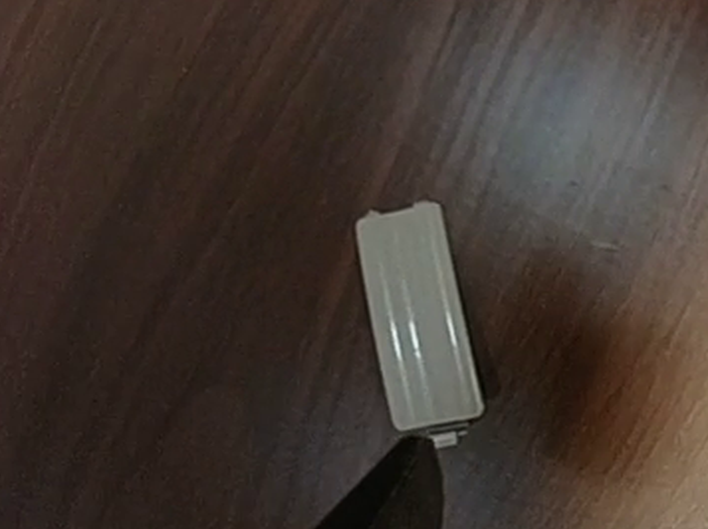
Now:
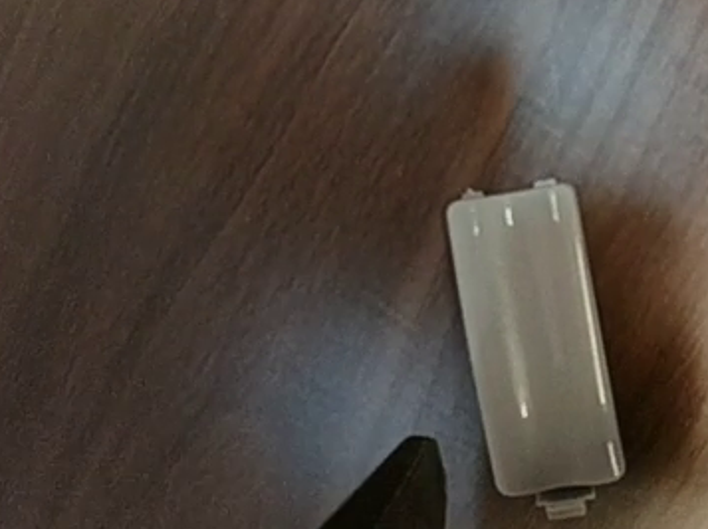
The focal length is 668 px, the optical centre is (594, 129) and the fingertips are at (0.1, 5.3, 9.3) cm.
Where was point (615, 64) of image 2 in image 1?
[467, 115]
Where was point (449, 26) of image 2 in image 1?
[355, 97]
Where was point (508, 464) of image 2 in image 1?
[401, 406]
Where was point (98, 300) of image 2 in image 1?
[114, 309]
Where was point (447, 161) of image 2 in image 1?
[356, 192]
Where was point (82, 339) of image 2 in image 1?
[101, 340]
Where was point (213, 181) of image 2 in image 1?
[198, 216]
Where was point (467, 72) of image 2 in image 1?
[368, 129]
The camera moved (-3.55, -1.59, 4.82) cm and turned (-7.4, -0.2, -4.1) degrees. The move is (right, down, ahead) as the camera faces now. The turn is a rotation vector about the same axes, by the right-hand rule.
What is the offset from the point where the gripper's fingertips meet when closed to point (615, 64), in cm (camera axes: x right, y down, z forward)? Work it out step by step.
Same point in image 1: (467, 115)
Lens distortion: small
Corrected for the turn = (467, 115) rotated by (7.4, 0.2, 4.1) degrees = (472, 19)
Disparity in x = 472 - 615 = -143 px
Pixels from centre = 472 - 594 = -122 px
Depth = (focal length · move right - pixels from centre · move ahead) / disparity = (668 · (-3.55) - (-122) · 4.82) / (-143) = (-2371.4 - (-588.04)) / (-143) = -1783.36 / (-143) = 12.5 cm
Right of the camera = (x - centre x) · depth / focal length = (615 - 594) · 12.5 / 668 = 0.4 cm
Down from the camera = (y - centre y) · depth / focal length = (64 - 129) · 12.5 / 668 = -1.2 cm
Offset = (right, down, depth) - fingertips = (0.4, -1.2, 12.5) - (0.1, 5.3, 9.3) = (0.3, -6.5, 3.2) cm
Between the fingers? no
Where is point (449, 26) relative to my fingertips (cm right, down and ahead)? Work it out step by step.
Same point in image 1: (355, 97)
Lens distortion: too large to triangulate
Depth ≈ 12.3 cm
Right of the camera = (x - centre x) · depth / focal length = (449 - 594) · 12.3 / 668 = -2.7 cm
Down from the camera = (y - centre y) · depth / focal length = (26 - 129) · 12.3 / 668 = -1.9 cm
Offset = (right, down, depth) - fingertips = (-2.7, -1.9, 12.3) - (0.1, 5.3, 9.3) = (-2.8, -7.2, 3.0) cm
Between the fingers? no
